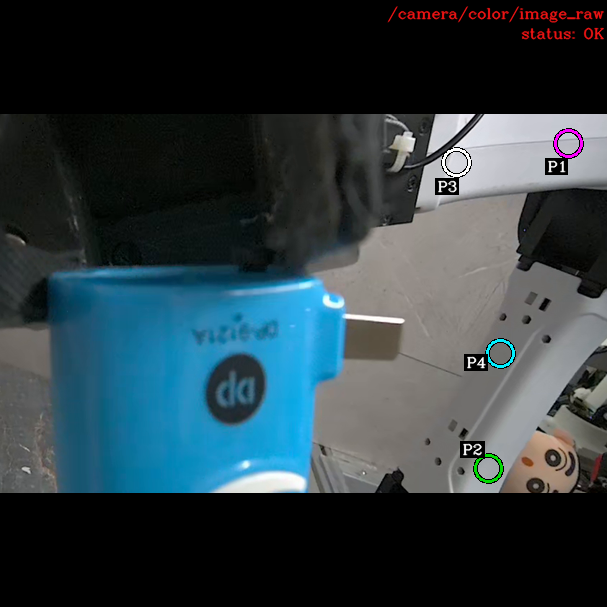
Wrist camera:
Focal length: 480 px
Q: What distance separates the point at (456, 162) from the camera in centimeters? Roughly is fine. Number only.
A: 26
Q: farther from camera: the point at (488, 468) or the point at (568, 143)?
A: point at (488, 468)
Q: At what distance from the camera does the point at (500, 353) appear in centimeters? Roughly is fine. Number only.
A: 41
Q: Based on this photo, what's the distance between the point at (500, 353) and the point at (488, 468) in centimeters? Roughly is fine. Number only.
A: 8
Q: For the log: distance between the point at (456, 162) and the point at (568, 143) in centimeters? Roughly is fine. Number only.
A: 7
